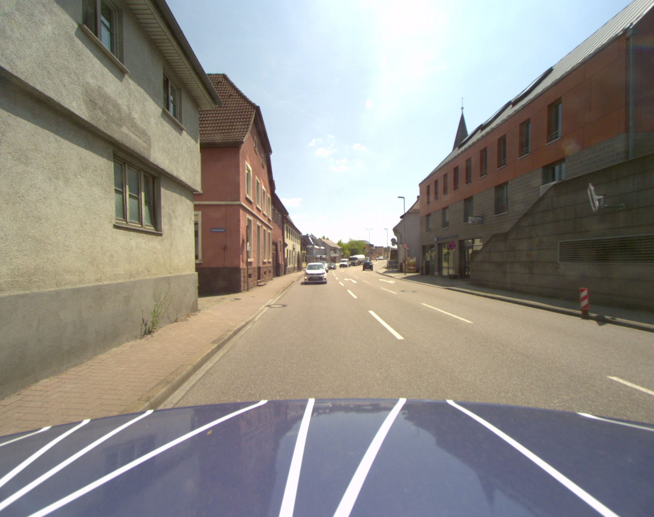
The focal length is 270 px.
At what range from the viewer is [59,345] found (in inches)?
123

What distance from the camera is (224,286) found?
38.4 ft

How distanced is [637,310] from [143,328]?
40.8 feet

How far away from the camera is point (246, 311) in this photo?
8.82 m

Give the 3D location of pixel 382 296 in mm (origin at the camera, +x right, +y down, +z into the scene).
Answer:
(2430, 1705, 12137)

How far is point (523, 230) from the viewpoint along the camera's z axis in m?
12.2

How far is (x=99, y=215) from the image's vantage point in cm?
393

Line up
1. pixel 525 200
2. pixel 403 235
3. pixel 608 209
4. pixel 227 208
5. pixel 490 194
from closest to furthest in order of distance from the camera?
pixel 608 209
pixel 227 208
pixel 525 200
pixel 490 194
pixel 403 235

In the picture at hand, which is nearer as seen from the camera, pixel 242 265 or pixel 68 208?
pixel 68 208

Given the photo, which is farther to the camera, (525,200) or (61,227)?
(525,200)

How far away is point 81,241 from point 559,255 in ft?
45.0

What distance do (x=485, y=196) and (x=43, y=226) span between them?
2067 cm

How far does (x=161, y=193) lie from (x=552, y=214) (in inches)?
514

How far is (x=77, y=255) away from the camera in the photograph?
3482mm

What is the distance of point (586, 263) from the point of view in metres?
9.56

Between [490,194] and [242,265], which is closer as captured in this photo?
[242,265]

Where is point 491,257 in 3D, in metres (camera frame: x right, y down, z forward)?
(8.34, -0.04, 14.30)

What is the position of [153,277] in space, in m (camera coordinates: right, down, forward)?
(-3.52, 0.39, 5.23)

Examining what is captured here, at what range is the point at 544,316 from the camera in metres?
8.29

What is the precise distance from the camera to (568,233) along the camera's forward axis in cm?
1007

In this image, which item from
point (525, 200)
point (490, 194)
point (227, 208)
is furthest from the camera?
point (490, 194)

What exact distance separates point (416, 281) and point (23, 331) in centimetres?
2124

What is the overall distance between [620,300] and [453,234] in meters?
14.2
